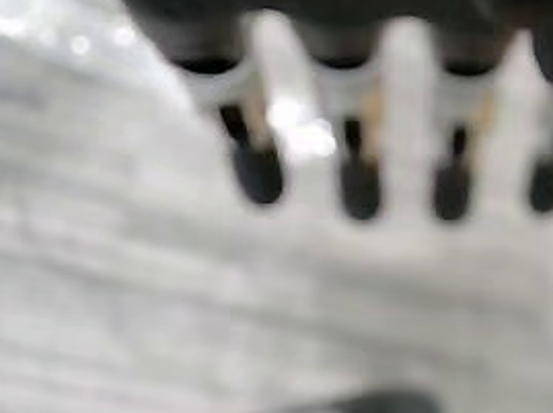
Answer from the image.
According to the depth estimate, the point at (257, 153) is 18 cm from the camera.
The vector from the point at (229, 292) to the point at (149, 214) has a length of 9 cm.
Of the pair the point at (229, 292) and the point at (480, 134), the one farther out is the point at (229, 292).
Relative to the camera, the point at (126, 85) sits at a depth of 59 cm.
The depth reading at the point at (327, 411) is 50 cm.
